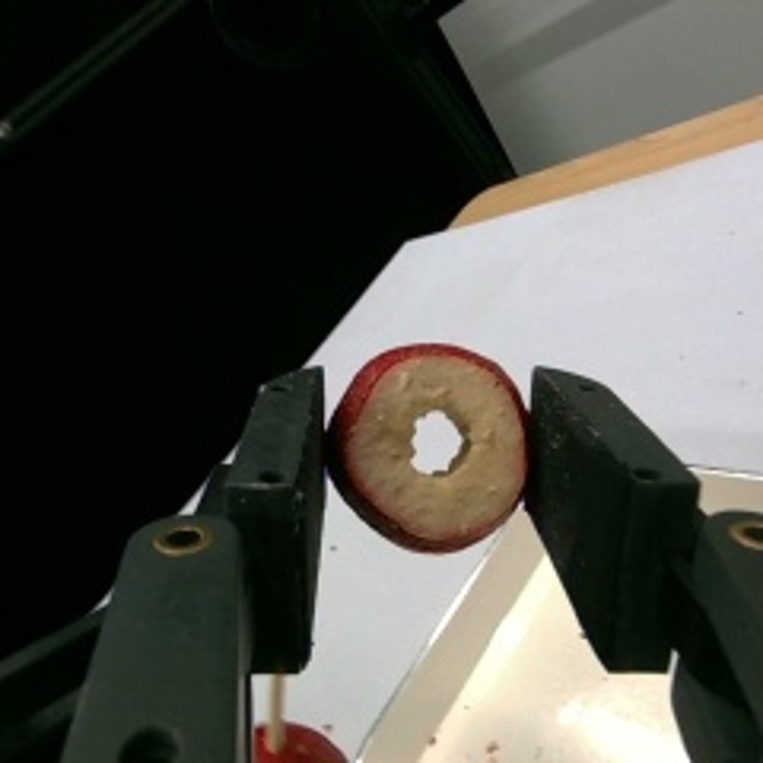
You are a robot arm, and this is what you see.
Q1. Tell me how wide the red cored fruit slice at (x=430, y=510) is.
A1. 0.024 m or so.

